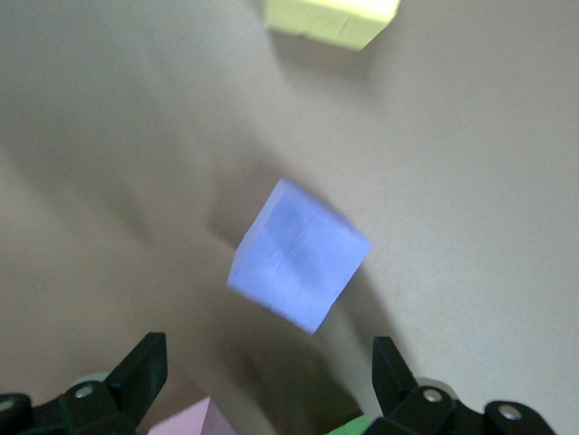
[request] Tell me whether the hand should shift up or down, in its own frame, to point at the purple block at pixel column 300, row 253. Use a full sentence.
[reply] To aim directly at the purple block at pixel column 300, row 253, the end effector must shift, in its own frame, up.
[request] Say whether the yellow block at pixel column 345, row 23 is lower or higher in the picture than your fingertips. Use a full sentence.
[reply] The yellow block at pixel column 345, row 23 is higher in the picture.
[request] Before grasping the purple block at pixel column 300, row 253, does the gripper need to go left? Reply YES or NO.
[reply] NO.
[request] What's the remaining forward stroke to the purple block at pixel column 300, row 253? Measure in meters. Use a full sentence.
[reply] The along-axis distance from the fingertips to the purple block at pixel column 300, row 253 works out to 0.031 m.
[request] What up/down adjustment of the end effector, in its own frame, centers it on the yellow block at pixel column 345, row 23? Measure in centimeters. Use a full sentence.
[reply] The gripper's vertical error to the yellow block at pixel column 345, row 23, expressed in its own frame, is 16.4 cm up.
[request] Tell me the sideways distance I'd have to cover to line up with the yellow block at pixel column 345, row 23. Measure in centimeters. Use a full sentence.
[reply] The off-center distance of the yellow block at pixel column 345, row 23 from the gripper centerline is 3.8 cm right.
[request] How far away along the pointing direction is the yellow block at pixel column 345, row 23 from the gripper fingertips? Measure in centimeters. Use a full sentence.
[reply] In the pointing direction, the distance still to close between the jaws and the yellow block at pixel column 345, row 23 is 3.4 cm.
